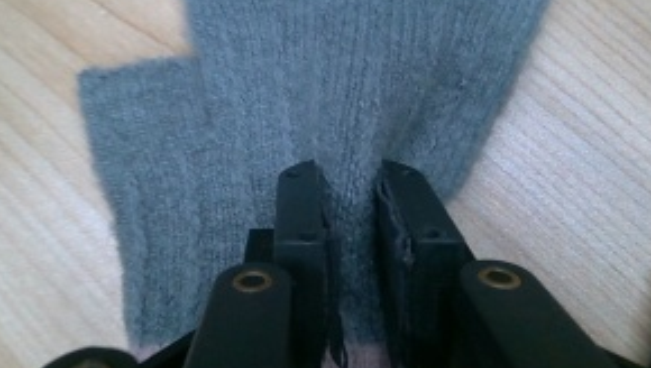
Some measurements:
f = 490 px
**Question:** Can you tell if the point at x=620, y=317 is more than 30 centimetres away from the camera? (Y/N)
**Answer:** N

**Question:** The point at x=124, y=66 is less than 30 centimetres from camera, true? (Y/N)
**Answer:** Y

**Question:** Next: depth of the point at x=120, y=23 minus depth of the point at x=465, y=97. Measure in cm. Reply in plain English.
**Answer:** Just about 2.3 centimetres.

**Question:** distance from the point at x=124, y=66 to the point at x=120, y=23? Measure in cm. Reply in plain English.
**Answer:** approx 1.2 centimetres

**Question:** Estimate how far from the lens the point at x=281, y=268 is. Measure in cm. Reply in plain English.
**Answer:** Roughly 7.3 centimetres from the viewpoint.

